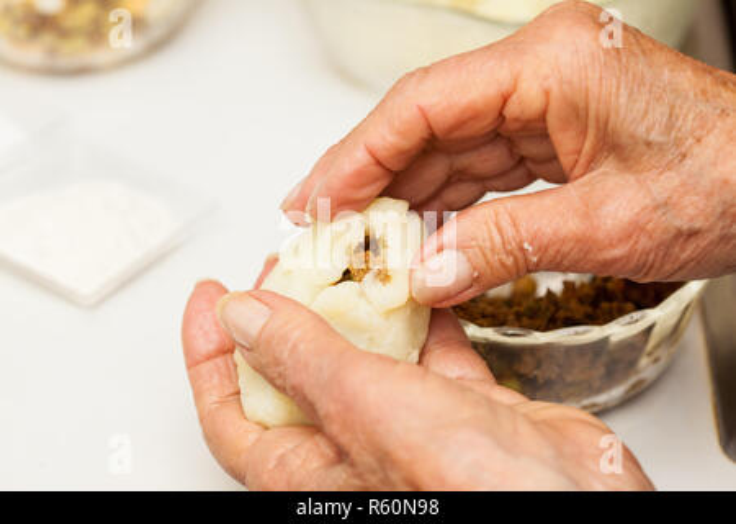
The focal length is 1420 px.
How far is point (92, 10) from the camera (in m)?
0.644
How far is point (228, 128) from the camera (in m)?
0.641
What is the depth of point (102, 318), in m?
0.553
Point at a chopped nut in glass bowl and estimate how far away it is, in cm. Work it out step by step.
Location: (579, 336)
Edge pixels: (471, 339), (684, 329)
Size in the image = √((684 - 471)² + (339 - 329)²) = 213 px
Actual size ≈ 7.5 cm
Depth = focal length · actual size / size in the image = 1420 · 7.5 / 213 = 50.0 cm
